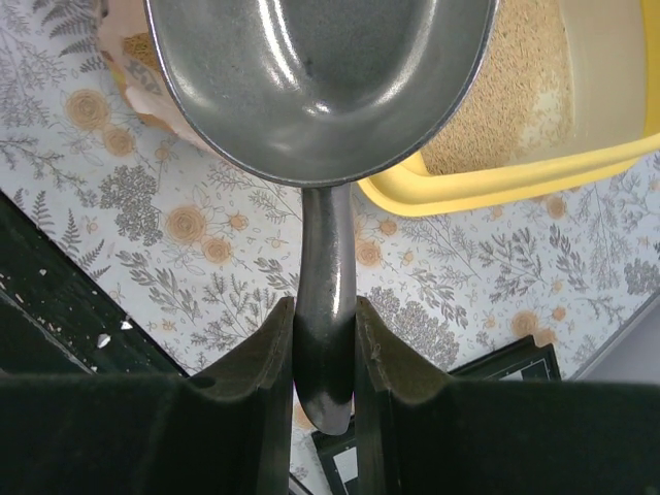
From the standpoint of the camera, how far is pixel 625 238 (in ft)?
1.833

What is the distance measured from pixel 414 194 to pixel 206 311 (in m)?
0.255

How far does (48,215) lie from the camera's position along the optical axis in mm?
403

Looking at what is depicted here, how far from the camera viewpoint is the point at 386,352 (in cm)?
9.2

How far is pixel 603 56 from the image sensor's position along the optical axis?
0.477m

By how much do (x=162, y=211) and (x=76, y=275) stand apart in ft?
0.360

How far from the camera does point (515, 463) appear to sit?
1.21 inches

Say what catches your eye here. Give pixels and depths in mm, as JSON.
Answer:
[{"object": "grey metal scoop", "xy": [320, 72], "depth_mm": 120}]

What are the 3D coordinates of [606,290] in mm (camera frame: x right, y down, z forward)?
(386, 53, 560)

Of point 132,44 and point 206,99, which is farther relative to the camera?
point 132,44

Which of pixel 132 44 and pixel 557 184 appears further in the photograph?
pixel 557 184

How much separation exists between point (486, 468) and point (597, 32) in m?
0.606

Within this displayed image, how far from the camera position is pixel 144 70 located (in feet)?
0.732

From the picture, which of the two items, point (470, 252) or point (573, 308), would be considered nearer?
point (470, 252)

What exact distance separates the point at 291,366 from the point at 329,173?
57mm

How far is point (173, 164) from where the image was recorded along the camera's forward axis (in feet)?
1.392

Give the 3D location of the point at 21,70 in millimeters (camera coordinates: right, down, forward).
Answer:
(-298, -175, 387)

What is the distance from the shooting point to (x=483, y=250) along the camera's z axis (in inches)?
20.15
